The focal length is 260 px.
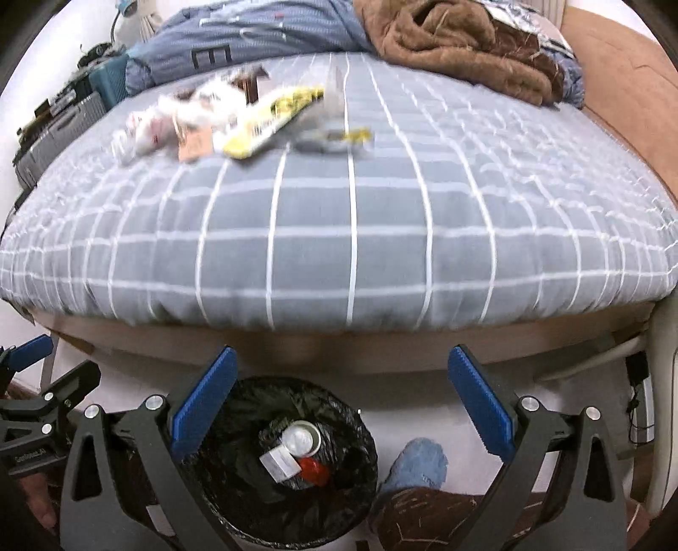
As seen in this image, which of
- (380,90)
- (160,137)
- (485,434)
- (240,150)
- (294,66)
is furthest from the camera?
(294,66)

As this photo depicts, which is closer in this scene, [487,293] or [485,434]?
[485,434]

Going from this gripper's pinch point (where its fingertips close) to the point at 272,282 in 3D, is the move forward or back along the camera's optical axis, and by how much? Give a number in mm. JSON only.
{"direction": "forward", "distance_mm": 22}

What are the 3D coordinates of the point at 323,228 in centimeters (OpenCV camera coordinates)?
(-1.3, -2.8, 15.3)

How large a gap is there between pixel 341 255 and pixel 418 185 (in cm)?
7.5

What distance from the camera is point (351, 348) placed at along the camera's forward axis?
25.7 centimetres

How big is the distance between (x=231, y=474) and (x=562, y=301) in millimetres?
524

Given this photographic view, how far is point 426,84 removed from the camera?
37.4 cm

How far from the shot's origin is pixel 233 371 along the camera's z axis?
98mm

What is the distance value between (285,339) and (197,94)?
0.301 meters

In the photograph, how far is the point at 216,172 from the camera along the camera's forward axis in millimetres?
176

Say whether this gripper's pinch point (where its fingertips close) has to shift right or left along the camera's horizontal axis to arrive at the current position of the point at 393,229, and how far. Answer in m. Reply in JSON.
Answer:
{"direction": "right", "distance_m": 0.028}

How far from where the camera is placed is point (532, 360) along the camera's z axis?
22.79 inches

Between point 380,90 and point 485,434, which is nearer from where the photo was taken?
point 485,434

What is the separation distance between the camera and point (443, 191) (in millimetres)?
169

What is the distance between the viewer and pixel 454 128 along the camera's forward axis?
0.803 ft

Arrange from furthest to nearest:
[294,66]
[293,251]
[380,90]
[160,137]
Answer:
[294,66] > [380,90] > [160,137] > [293,251]

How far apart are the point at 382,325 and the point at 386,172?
0.346ft

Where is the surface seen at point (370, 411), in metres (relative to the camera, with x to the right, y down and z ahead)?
(0.058, 0.308, 0.537)

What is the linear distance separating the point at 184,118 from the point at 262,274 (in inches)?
7.45

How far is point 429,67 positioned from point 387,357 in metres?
0.661

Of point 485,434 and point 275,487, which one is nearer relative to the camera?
point 485,434

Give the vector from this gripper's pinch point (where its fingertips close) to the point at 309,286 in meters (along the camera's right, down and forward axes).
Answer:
(-0.022, -0.030, 0.023)

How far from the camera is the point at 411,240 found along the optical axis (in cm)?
15.6

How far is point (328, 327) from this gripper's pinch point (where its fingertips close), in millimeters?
38

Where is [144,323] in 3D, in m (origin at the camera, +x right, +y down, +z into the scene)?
(-0.161, 0.038, 0.162)

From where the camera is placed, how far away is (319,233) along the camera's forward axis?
0.501 feet
